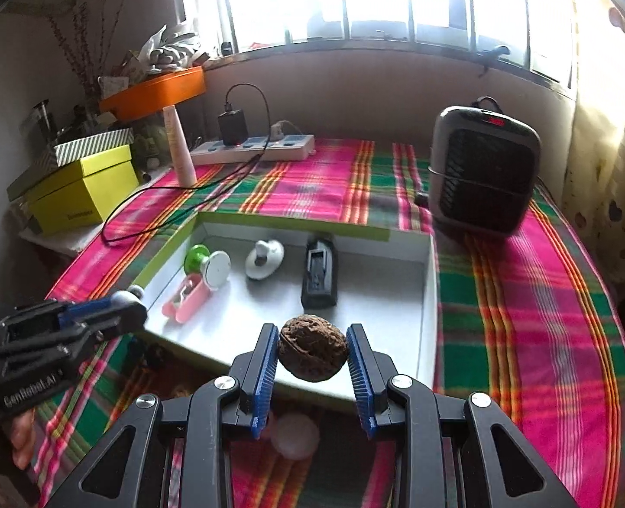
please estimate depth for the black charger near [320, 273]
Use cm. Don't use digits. twenty-one centimetres
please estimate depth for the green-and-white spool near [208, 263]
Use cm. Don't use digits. twenty-one centimetres
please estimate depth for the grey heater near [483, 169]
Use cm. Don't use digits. twenty-one centimetres
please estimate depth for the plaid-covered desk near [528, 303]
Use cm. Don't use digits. eighteen centimetres
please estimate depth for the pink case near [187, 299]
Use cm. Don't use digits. twenty centimetres
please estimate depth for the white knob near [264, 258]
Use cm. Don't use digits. twenty-three centimetres
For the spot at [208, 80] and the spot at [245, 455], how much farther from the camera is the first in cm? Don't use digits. forty-two centimetres
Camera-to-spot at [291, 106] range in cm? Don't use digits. fifty-six centimetres
